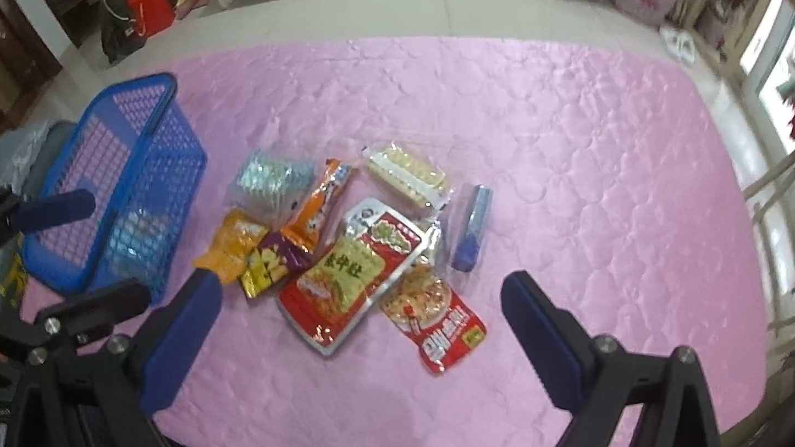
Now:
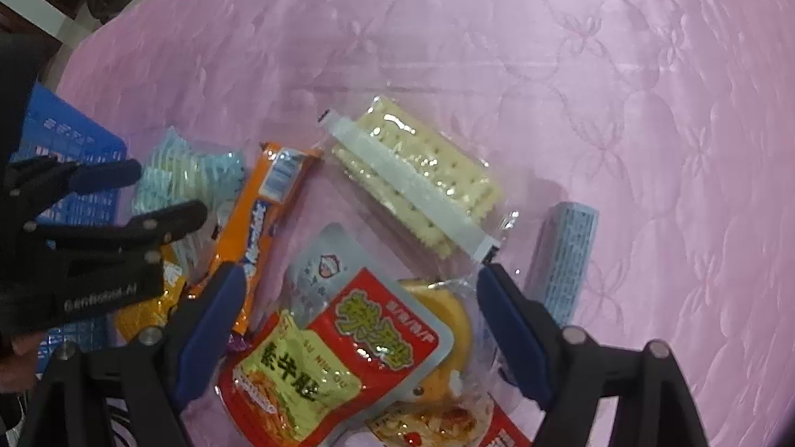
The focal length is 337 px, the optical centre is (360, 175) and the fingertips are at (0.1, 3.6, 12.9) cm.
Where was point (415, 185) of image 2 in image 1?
[410, 179]
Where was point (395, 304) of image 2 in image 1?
[401, 225]
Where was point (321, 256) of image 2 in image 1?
[363, 210]
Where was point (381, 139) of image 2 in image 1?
[394, 161]
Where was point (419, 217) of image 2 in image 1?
[412, 191]
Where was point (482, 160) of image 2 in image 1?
[441, 172]
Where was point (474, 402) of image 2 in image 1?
[440, 282]
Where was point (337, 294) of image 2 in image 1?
[372, 223]
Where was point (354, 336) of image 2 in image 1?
[382, 241]
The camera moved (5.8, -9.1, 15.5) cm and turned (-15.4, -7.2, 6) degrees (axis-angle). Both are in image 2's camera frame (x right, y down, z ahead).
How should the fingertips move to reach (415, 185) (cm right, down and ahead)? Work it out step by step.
Match in image 1: (410, 179)
Lens distortion: small
Corrected for the turn = (410, 179) rotated by (15.4, 7.2, -6) degrees = (452, 77)
Disparity in y = 77 - 185 = -108 px
Pixels from centre = 77 - 175 = -98 px
Depth = (focal length · move down - pixels from centre · move ahead) / disparity = (337 · (-9.1) - (-98) · 15.5) / (-108) = (-3066.7 - (-1519)) / (-108) = -1547.7 / (-108) = 14.3 cm
Right of the camera = (x - centre x) · depth / focal length = (415 - 360) · 14.3 / 337 = 2.3 cm
Down from the camera = (y - centre y) · depth / focal length = (185 - 175) · 14.3 / 337 = 0.4 cm
Offset = (right, down, depth) - fingertips = (2.3, 0.4, 14.3) - (0.1, 3.6, 12.9) = (2.2, -3.2, 1.4) cm
Would the fingertips close on that exact spot? no
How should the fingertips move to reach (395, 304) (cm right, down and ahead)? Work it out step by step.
Match in image 1: (401, 225)
Lens distortion: small
Corrected for the turn = (401, 225) rotated by (15.4, 7.2, -6) degrees = (445, 127)
Disparity in y = 127 - 304 = -177 px
Pixels from centre = 127 - 175 = -48 px
Depth = (focal length · move down - pixels from centre · move ahead) / disparity = (337 · (-9.1) - (-48) · 15.5) / (-177) = (-3066.7 - (-744)) / (-177) = -2322.7 / (-177) = 13.1 cm
Right of the camera ≈ 1.4 cm
Down from the camera ≈ 5.4 cm
Offset = (right, down, depth) - fingertips = (1.4, 5.4, 13.1) - (0.1, 3.6, 12.9) = (1.3, 1.8, 0.2) cm
Would the fingertips close on that exact spot? maybe
